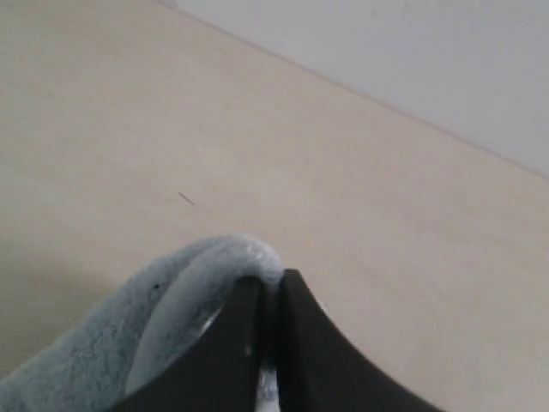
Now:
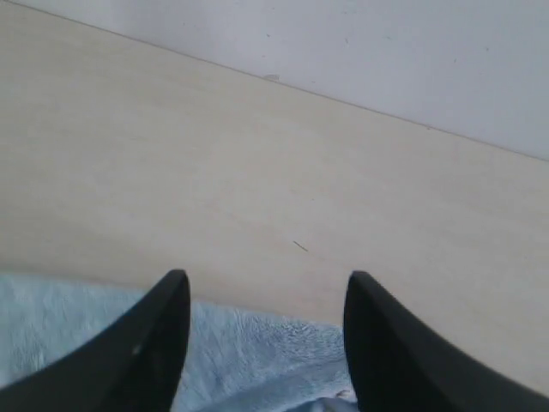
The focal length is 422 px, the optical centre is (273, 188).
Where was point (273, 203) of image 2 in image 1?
[161, 146]
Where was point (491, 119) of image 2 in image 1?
[406, 80]
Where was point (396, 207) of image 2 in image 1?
[304, 164]
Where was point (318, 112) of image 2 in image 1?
[225, 45]
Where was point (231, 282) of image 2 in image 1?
[96, 241]
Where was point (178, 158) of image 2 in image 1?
[33, 74]
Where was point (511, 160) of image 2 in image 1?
[419, 126]
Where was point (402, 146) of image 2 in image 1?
[315, 98]
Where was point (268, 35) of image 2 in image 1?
out of view
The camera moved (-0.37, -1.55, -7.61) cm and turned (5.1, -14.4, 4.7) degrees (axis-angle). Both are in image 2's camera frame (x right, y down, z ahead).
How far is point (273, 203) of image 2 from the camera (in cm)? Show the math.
Match in image 1: (161, 146)
Lens distortion: small
With the camera's turn undone = (161, 146) rotated by (-5.1, 14.4, -4.7) degrees = (268, 189)
Shift in y = 189 - 203 = -14 px
Pixels from centre = 189 - 188 = 1 px
Depth = (focal length · move down - pixels from centre · move ahead) / shift = (422 · (-1.55) - 1 · (-7.61)) / (-14) = (-654.1 - (-7.61)) / (-14) = -646.49 / (-14) = 46.2 cm
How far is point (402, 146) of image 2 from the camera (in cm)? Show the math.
Match in image 1: (315, 98)
Lens distortion: small
With the camera's turn undone = (315, 98) rotated by (-5.1, 14.4, -4.7) degrees = (419, 125)
Shift in y = 125 - 146 = -21 px
Pixels from centre = 125 - 188 = -63 px
Depth = (focal length · move down - pixels from centre · move ahead) / shift = (422 · (-1.55) - (-63) · (-7.61)) / (-21) = (-654.1 - 479.43) / (-21) = -1133.53 / (-21) = 54.0 cm
